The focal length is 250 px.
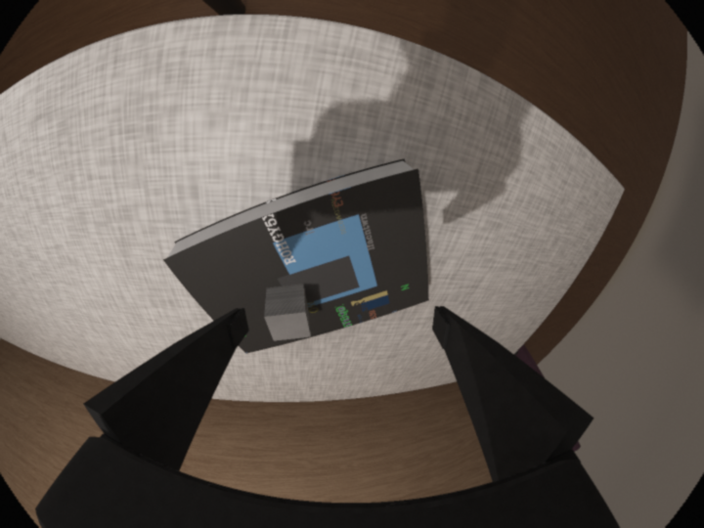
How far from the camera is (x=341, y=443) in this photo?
0.524m

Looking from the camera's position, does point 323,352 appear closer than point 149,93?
No

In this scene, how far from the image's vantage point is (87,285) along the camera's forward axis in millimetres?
196

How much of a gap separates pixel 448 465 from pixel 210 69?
84.9cm

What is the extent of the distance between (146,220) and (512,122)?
356 millimetres

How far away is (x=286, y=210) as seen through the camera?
17.5 centimetres

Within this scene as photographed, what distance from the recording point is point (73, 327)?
228 millimetres

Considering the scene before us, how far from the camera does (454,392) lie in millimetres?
694

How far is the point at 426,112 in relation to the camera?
0.173m

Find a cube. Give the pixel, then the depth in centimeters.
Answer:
(286, 312), 19.4 centimeters

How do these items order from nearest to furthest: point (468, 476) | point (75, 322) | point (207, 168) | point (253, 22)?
point (253, 22) < point (207, 168) < point (75, 322) < point (468, 476)

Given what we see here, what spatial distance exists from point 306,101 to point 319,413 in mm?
664

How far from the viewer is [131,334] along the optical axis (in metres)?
0.260

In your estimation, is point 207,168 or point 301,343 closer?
point 207,168

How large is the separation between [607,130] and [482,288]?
83.15 inches

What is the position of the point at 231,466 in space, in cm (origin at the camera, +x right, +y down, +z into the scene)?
(-27.8, 46.8, 40.8)

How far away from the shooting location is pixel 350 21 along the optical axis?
0.631 metres

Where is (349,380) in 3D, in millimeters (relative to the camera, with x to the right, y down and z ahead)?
(-4, 206, 417)

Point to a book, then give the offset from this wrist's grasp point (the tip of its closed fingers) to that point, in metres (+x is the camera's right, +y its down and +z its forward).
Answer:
[317,247], offset (-0.020, -0.045, 0.060)
